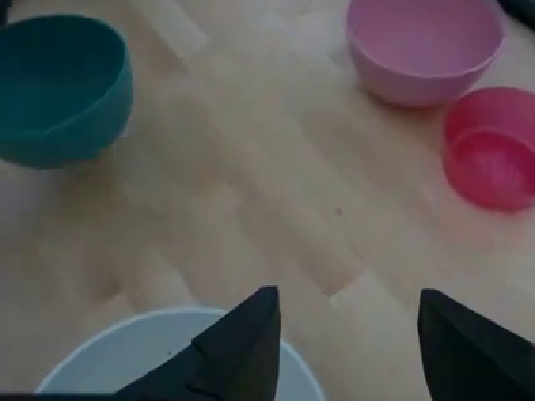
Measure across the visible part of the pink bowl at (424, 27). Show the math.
Actual size ≈ 14.0 cm
Opposite edges: (349, 46), (501, 46)
Apparent size = 501 - 349 = 152 px
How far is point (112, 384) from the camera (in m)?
0.266
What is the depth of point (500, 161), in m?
0.416
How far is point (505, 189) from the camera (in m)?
0.404
